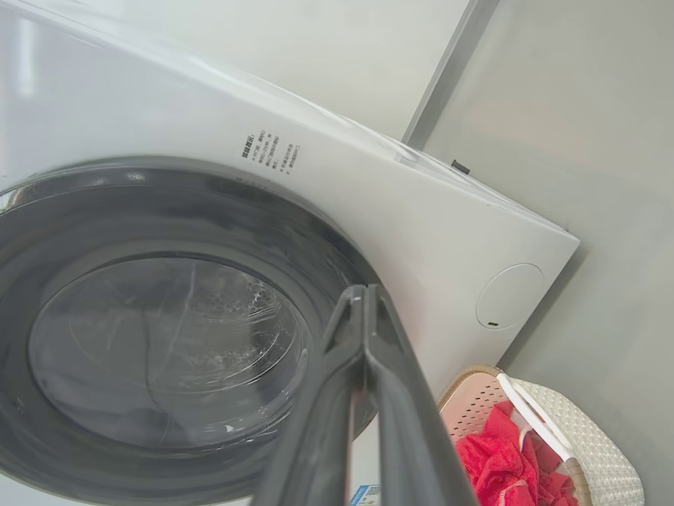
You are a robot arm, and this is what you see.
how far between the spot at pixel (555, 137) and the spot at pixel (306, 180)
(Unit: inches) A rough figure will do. 20 inches
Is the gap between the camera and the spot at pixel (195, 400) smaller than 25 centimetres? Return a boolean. false
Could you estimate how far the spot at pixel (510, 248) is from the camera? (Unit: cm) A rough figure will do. 47 centimetres
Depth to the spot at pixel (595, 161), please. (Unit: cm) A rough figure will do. 55 centimetres
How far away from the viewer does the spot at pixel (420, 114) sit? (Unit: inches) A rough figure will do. 40 inches
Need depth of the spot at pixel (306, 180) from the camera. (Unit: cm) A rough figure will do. 39 centimetres
